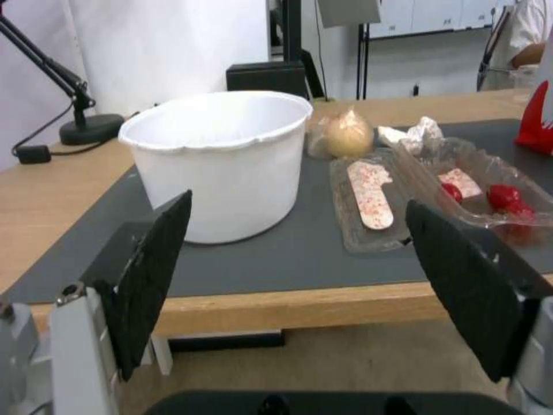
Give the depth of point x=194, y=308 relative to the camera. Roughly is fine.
25 centimetres

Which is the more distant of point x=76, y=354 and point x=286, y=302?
point x=286, y=302

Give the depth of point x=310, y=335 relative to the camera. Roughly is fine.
121 centimetres

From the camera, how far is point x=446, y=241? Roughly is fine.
10 centimetres

